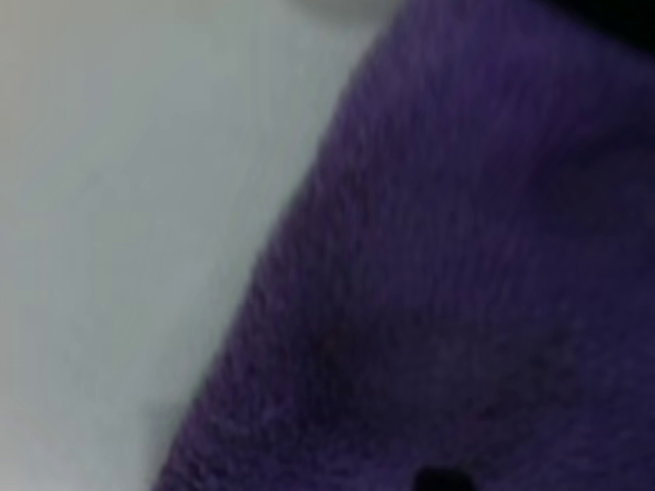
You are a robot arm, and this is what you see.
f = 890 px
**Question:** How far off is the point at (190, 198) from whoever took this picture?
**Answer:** I'd estimate 128 millimeters.

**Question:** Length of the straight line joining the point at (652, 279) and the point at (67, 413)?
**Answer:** About 88 millimeters, straight-line.

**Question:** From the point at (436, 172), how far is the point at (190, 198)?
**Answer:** ~35 millimeters

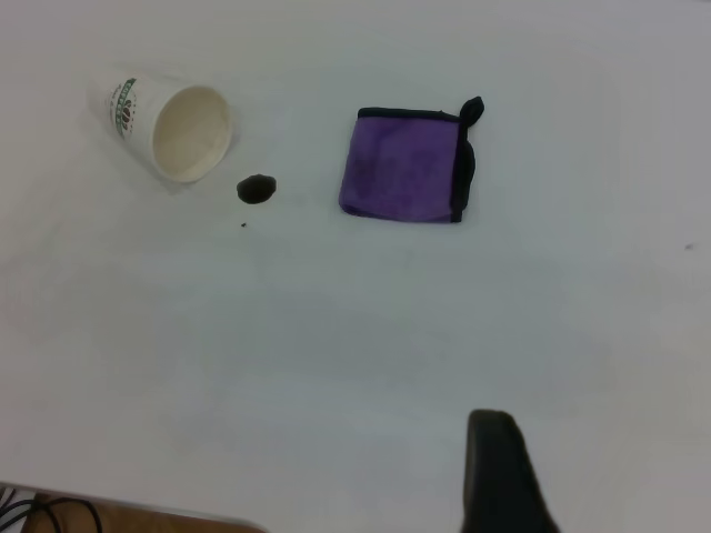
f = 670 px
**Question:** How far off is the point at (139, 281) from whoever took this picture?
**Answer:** I'd estimate 566 millimeters.

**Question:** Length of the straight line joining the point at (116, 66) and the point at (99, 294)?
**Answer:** About 280 millimeters, straight-line.

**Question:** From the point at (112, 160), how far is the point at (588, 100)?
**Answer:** ~448 millimeters

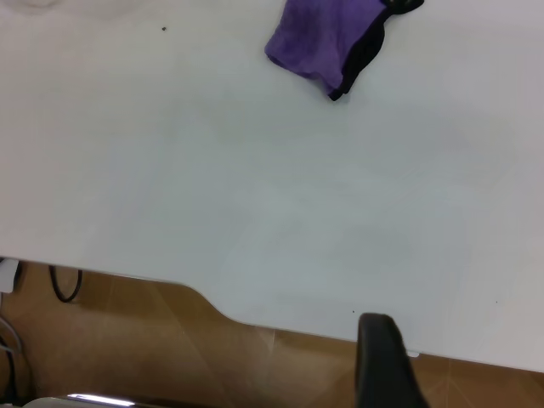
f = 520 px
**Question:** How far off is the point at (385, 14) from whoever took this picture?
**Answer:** I'd estimate 491 millimeters.

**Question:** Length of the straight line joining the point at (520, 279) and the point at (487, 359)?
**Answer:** About 71 millimeters, straight-line.

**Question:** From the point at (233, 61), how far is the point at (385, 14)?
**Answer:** ~150 millimeters

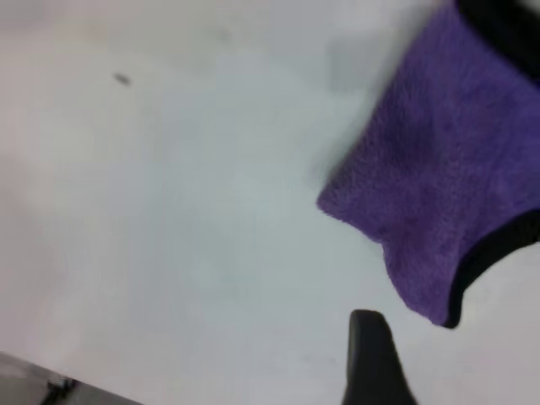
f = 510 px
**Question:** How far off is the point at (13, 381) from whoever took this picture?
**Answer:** I'd estimate 399 millimeters.

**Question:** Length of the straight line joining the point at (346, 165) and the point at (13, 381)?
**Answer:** About 320 millimeters, straight-line.

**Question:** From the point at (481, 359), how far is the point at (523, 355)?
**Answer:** ~22 millimeters

